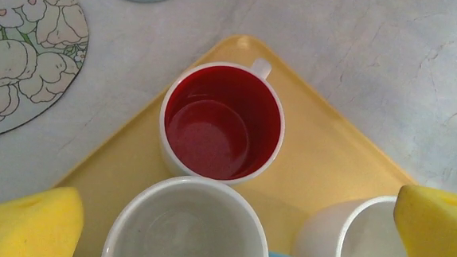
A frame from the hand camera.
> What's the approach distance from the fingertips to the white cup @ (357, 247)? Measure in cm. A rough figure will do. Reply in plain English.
About 11 centimetres, forward only.
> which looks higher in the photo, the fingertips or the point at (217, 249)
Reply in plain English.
In the photo, the fingertips appear higher than the point at (217, 249).
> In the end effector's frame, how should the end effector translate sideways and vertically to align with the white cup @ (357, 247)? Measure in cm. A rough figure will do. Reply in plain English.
The gripper should go 10 centimetres right and 17 centimetres down.
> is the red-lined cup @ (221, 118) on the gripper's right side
no
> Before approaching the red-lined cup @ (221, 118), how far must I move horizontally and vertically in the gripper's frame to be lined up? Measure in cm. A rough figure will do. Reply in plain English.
You'd move 1 centimetre left and 8 centimetres down.
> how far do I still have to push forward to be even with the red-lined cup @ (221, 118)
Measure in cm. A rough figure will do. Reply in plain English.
I'd say 17 centimetres.
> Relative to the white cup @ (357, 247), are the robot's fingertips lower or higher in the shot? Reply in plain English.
In the shot, the robot's fingertips appear higher than the white cup @ (357, 247).
